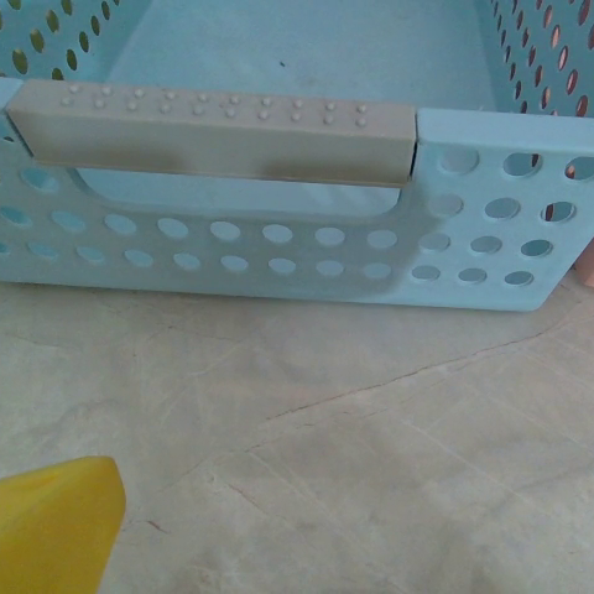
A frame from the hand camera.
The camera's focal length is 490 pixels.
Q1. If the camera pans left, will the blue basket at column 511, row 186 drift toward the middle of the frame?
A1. No

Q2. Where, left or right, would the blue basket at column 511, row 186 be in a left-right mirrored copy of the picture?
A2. Left

